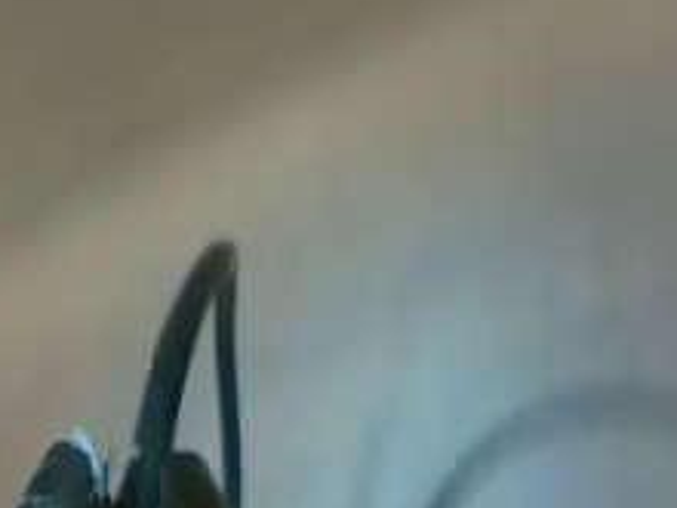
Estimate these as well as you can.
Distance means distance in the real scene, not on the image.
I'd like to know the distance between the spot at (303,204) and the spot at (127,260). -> Measured in 3D, the distance from the spot at (303,204) to the spot at (127,260) is 86mm.
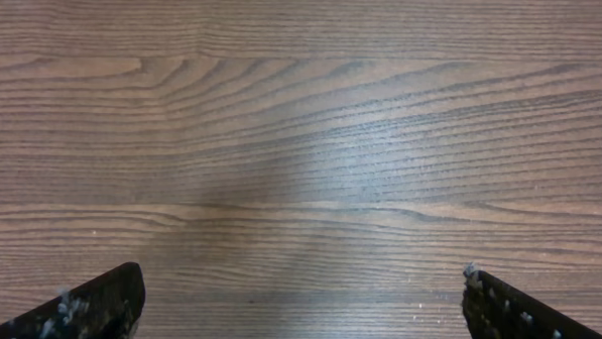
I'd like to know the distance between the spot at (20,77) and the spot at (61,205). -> Measured in 3D, the distance from the spot at (20,77) to the spot at (61,205) is 116mm.
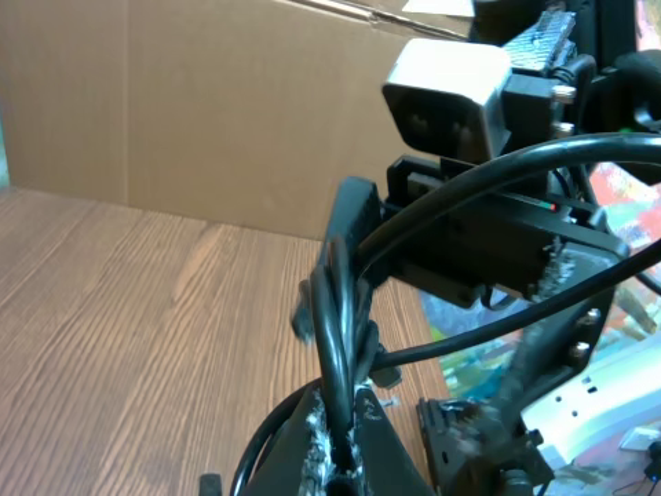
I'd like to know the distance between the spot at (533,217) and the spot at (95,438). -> Measured in 3D, the distance from the spot at (533,217) to the spot at (95,438) is 512mm.
